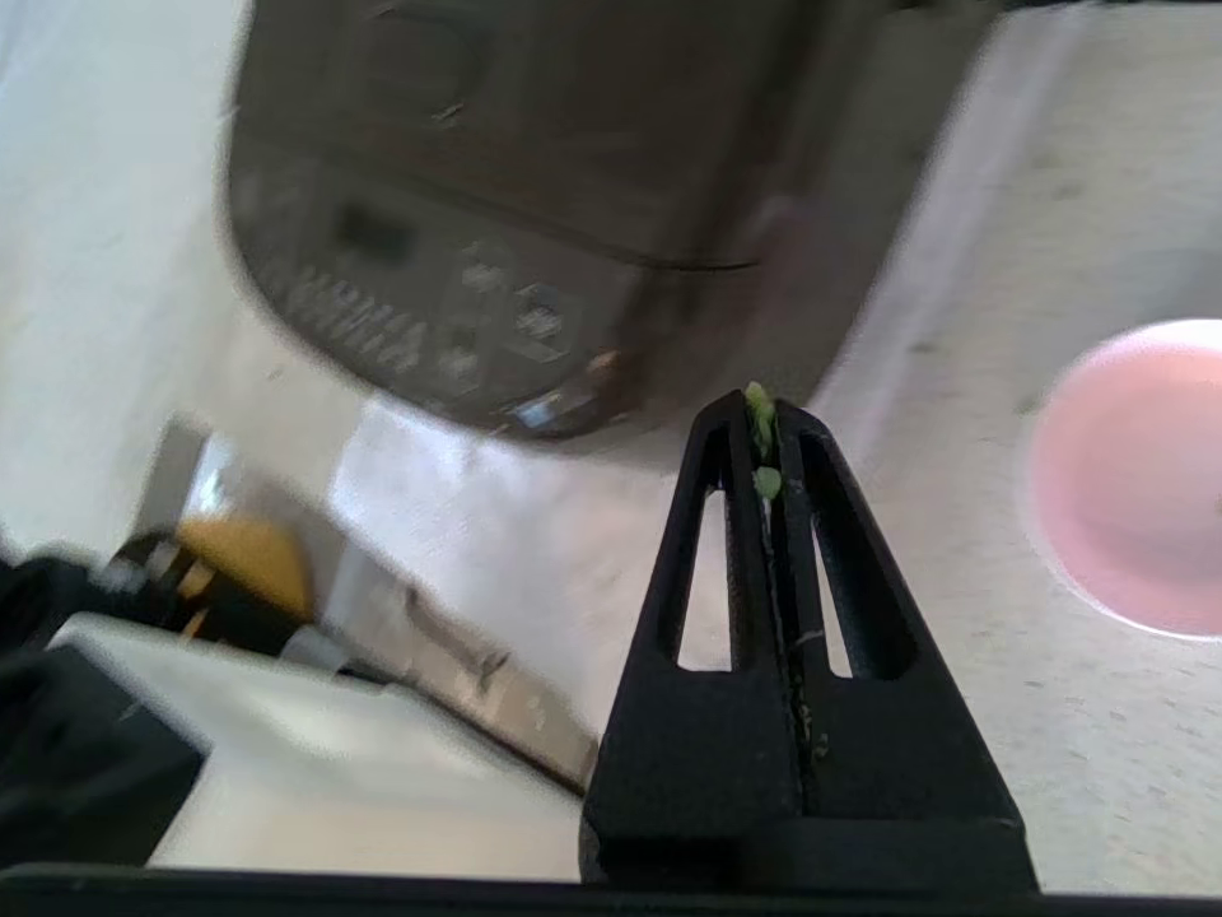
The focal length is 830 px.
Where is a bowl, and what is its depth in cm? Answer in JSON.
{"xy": [1208, 479], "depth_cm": 33.7}
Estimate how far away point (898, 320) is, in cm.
40.7
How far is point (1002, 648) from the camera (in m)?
0.37
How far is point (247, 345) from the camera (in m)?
0.63
